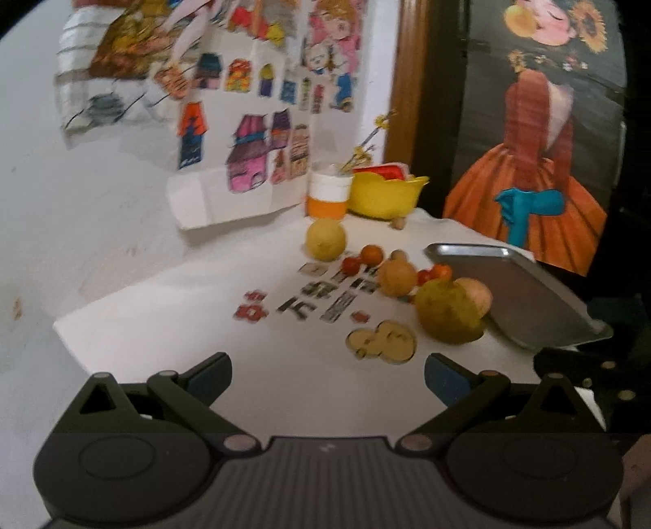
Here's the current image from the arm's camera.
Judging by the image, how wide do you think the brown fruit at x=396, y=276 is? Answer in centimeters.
That'd be about 4.4cm.

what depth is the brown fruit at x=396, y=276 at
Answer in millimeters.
It's about 319mm away.

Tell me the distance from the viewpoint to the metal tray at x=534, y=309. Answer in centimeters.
The depth is 34.0cm.

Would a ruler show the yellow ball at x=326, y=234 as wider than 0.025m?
yes

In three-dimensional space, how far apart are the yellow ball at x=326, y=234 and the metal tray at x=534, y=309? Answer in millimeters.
~301mm

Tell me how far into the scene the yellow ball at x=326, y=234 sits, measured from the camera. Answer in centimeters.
The camera is 38.1cm from the yellow ball at x=326, y=234.

